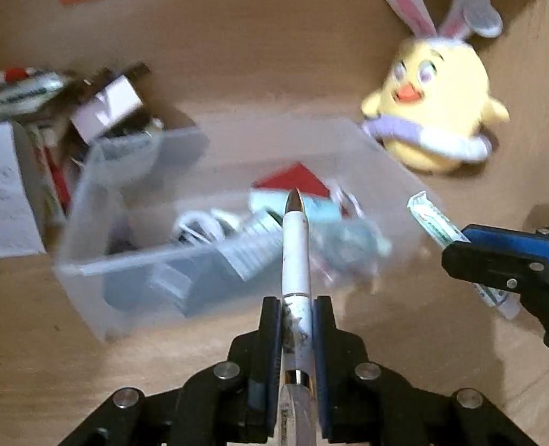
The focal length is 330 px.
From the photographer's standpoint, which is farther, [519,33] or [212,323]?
[519,33]

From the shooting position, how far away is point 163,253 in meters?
0.17

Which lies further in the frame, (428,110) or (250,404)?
(428,110)

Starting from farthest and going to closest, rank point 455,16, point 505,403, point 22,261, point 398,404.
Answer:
point 455,16 > point 22,261 > point 505,403 > point 398,404

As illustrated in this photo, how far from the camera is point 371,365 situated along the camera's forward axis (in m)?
0.08

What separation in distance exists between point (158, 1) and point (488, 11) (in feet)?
1.34

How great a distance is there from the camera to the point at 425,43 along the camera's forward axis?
32.7cm

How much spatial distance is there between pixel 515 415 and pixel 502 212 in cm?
27.1

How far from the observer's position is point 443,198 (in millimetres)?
361

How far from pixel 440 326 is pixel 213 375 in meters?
0.21

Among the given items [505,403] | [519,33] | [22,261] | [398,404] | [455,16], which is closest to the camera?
[398,404]

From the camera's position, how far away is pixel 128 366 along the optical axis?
0.627ft

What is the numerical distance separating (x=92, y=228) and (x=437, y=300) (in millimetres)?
275

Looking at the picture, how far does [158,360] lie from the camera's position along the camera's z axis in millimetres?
197

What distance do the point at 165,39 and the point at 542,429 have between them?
1.686ft

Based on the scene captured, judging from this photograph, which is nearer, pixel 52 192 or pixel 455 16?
pixel 52 192

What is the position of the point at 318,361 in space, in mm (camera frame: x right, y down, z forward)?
(12, 40, 88)

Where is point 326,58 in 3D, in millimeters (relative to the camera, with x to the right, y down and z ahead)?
(66, -220, 399)

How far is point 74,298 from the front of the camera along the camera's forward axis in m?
0.17

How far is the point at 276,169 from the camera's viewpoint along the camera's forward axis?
34.6 cm

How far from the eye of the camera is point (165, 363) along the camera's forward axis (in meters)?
0.20

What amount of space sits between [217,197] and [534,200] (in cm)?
38.7

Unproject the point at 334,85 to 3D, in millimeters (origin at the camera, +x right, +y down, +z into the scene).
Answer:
(81, -192, 426)
